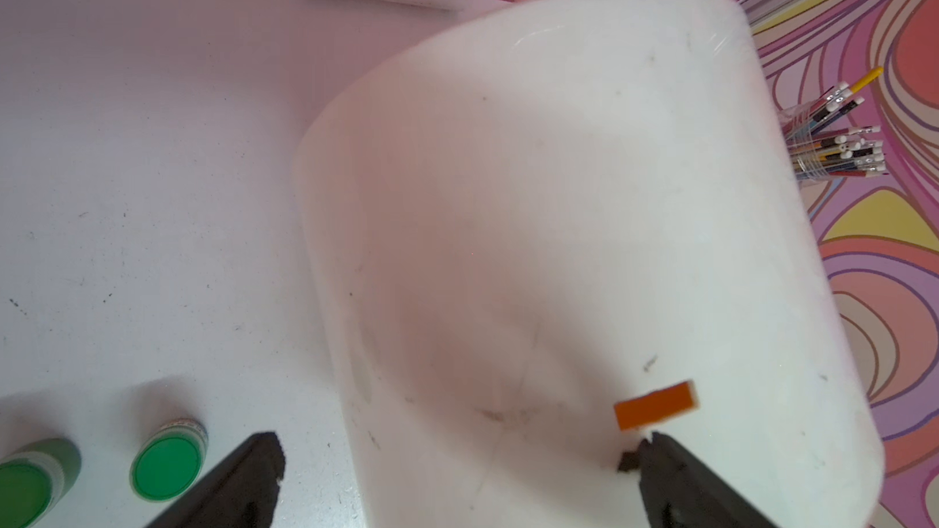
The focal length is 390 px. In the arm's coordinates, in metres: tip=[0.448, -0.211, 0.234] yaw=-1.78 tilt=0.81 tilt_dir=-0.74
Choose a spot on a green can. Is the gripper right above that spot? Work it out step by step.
Green can: at (19, 490)
Where the gripper would land: (316, 370)
Gap right in the image ≈ -0.139 m
Gap up in the image ≈ -0.043 m
Image right, in the arm's axes = (cos(yaw), sin(yaw)) = (cos(-1.78), sin(-1.78)) = (-0.208, -0.978)
Image up, in the arm's axes = (-sin(yaw), cos(yaw)) = (0.978, -0.208)
Move = gap right · image right + gap up · image up = -0.139 · (-0.208, -0.978) + (-0.043) · (0.978, -0.208) = (-0.013, 0.145) m
New position = tip + move = (0.448, -0.211) + (-0.013, 0.145) = (0.435, -0.066) m
Distance to move = √((-0.013)² + 0.145²) = 0.146 m
Lined up (within 0.02 m)? 0.146 ≥ 0.02, so no
